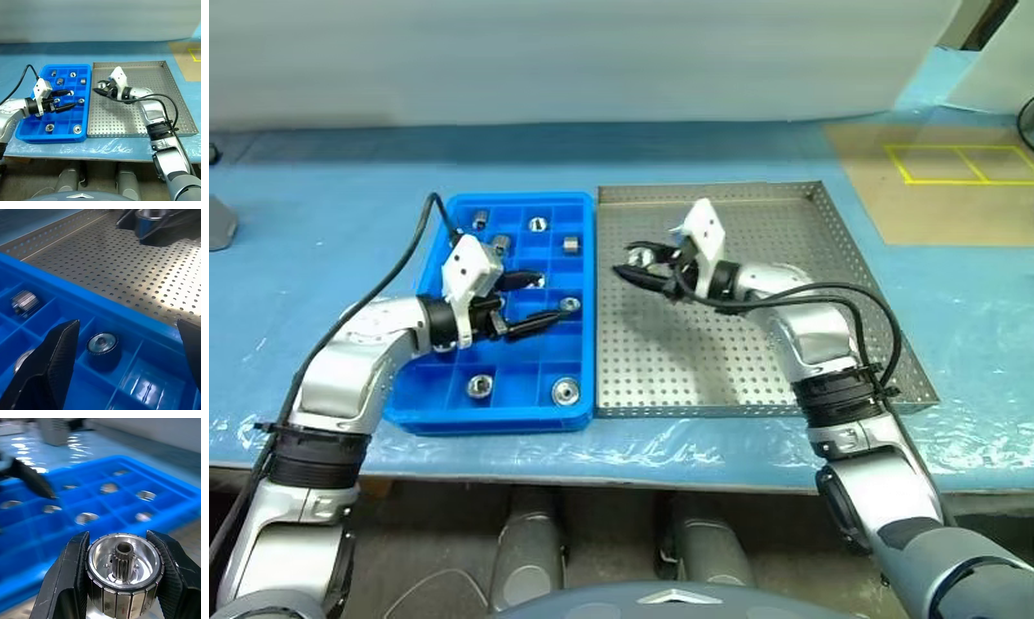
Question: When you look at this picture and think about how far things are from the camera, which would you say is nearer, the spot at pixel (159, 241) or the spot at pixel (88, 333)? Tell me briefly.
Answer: The spot at pixel (159, 241) is nearer.

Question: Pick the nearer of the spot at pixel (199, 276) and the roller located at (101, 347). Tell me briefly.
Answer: The roller located at (101, 347).

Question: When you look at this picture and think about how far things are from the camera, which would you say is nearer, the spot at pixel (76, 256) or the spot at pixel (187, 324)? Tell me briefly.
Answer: It's the spot at pixel (187, 324).

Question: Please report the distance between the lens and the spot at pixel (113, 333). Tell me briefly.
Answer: Roughly 17.4 cm from the viewpoint.

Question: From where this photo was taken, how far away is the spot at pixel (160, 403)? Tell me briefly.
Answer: It's about 14.7 cm away.

